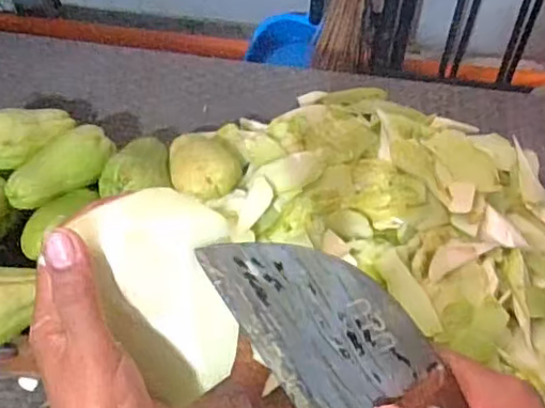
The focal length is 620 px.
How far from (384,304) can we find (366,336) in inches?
0.82

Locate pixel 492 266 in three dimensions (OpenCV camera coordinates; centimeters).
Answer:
(25.2, 7.2, 70.5)

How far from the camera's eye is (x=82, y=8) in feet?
5.11

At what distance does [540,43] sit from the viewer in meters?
1.49

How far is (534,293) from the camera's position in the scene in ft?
2.37

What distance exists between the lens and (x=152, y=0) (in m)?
1.56

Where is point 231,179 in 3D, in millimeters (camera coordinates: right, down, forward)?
(-49, -29, 768)

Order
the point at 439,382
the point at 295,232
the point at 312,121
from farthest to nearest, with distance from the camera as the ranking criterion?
the point at 312,121 > the point at 295,232 > the point at 439,382

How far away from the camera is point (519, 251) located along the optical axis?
0.70 meters

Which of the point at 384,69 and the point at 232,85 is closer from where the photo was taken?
the point at 232,85

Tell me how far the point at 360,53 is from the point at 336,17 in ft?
0.30

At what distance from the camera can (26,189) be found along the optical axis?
724 millimetres

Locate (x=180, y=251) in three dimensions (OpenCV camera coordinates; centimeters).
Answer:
(-4.4, 2.3, 30.5)

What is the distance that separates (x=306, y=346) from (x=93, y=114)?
686mm

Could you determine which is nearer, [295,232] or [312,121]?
[295,232]

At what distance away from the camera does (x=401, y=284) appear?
0.69m

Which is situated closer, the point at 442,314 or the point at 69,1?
the point at 442,314

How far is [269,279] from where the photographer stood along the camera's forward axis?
0.30 meters

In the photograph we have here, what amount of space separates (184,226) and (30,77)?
0.75m

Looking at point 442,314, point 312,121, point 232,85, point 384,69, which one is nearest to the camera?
point 442,314

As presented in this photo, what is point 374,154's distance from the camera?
2.435 ft

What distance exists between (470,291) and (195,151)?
0.38 metres

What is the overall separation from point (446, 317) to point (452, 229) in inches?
4.32
